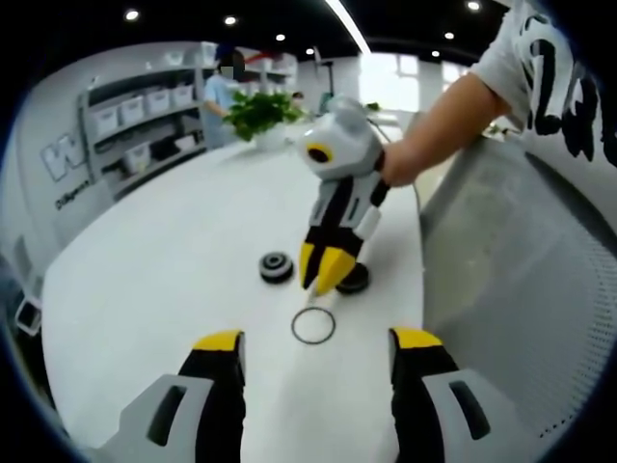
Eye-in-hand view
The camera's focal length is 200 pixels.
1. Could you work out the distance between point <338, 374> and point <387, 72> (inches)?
213.0
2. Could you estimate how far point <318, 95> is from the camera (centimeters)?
407.9
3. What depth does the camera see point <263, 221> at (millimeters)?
365
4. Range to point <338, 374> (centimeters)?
14.9
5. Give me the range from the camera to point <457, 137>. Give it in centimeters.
19.7
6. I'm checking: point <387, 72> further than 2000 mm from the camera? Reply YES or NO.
YES.
